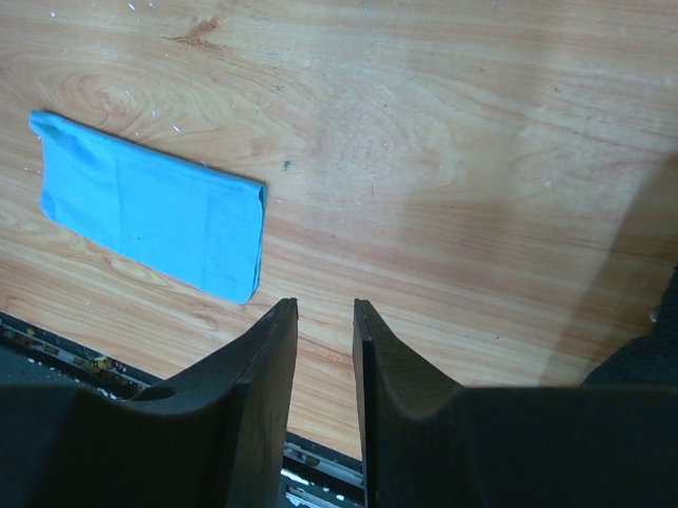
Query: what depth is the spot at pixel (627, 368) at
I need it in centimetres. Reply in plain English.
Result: Along the camera's viewing axis, the spot at pixel (627, 368) is 13.7 centimetres out.
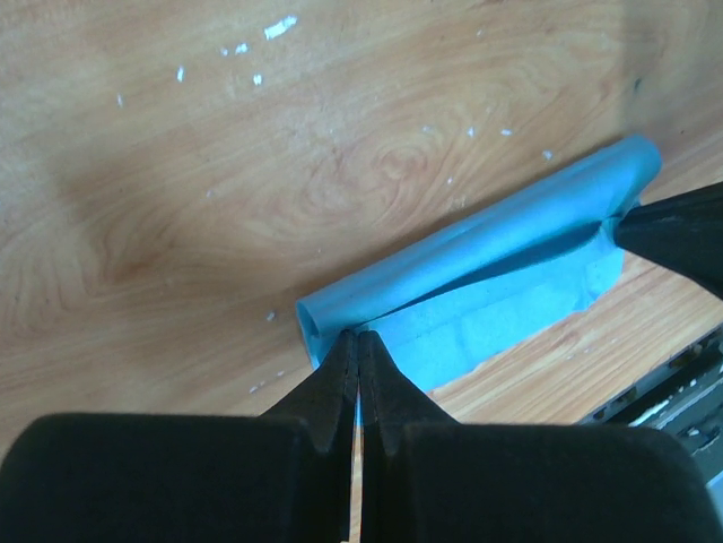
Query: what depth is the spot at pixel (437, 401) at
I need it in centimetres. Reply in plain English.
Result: Along the camera's viewing axis, the spot at pixel (437, 401) is 19.4 centimetres out.
